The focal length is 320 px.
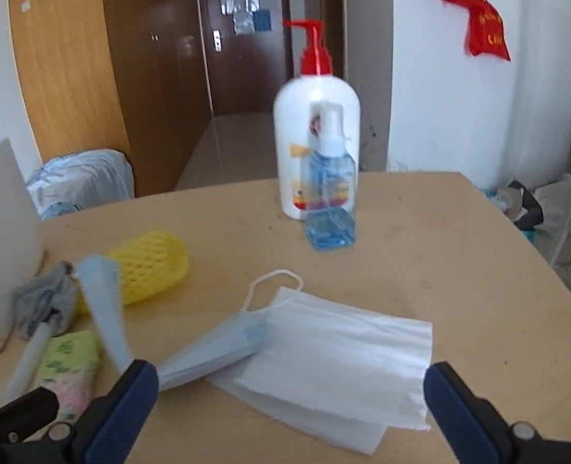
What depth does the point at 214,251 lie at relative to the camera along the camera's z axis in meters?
0.297

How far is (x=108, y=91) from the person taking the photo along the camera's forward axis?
4.109ft

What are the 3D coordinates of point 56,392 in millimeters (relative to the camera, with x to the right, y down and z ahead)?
(-165, 107, 161)

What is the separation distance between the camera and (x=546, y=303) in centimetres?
20.9

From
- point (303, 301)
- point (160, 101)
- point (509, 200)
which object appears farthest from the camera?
point (160, 101)

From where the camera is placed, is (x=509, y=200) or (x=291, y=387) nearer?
(x=291, y=387)

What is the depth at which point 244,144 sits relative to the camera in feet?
9.074

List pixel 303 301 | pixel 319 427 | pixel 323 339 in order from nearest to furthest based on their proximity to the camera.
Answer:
pixel 319 427
pixel 323 339
pixel 303 301

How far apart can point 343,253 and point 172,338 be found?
162 mm

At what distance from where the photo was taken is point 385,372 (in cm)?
17.5

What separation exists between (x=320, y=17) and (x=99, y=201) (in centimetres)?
238.4

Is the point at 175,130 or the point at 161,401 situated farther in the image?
the point at 175,130

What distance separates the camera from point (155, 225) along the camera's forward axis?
0.348 meters

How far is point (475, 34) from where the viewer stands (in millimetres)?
1042

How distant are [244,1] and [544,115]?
3225mm

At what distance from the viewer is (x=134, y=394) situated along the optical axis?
79 mm

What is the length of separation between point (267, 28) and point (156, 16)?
1.854 meters

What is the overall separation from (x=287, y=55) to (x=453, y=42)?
267.7 centimetres

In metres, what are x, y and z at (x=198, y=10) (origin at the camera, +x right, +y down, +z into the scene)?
(-0.998, -2.622, 2.949)

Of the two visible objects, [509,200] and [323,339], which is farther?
[509,200]

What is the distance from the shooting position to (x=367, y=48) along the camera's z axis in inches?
57.89

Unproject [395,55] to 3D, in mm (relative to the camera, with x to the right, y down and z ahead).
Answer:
(469, -787, 1180)

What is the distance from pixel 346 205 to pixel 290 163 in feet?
0.221
